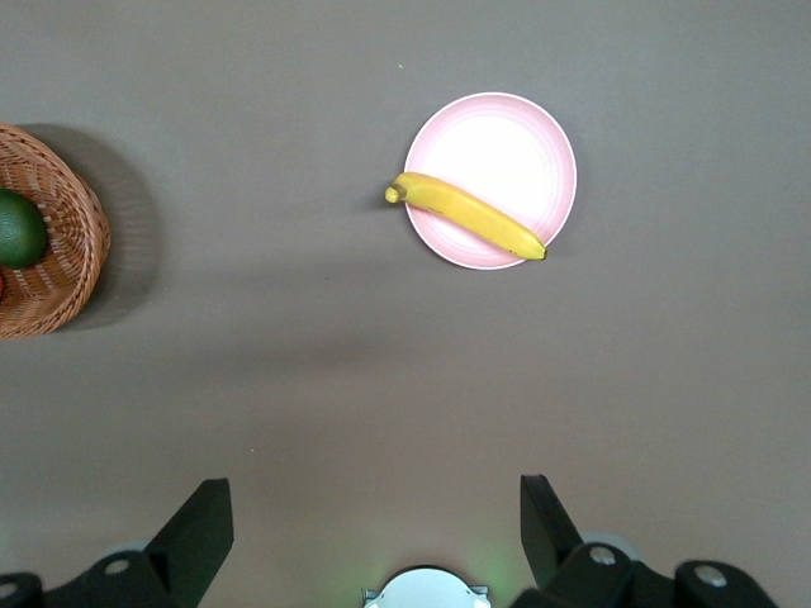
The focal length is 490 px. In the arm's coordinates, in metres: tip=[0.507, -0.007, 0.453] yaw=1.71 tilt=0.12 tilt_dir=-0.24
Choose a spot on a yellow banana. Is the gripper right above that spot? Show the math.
Yellow banana: at (421, 190)
Where the gripper would land: (413, 269)
Error right in the picture ≈ 0.011 m
Error up in the picture ≈ 0.095 m
Picture right, in the arm's axes = (cos(yaw), sin(yaw)) = (cos(1.71), sin(1.71)) = (-0.139, 0.990)
Picture up, in the arm's axes = (-sin(yaw), cos(yaw)) = (-0.990, -0.139)
Move = error right × picture right + error up × picture up = 0.011 × (-0.139, 0.990) + 0.095 × (-0.990, -0.139) = (-0.096, -0.002) m
Goal = tip + move = (0.507, -0.007) + (-0.096, -0.002) = (0.411, -0.009) m
Length of the move = √((-0.096)² + (-0.002)²) = 0.096 m
Lined up (within 0.02 m)? 0.096 ≥ 0.02, so no
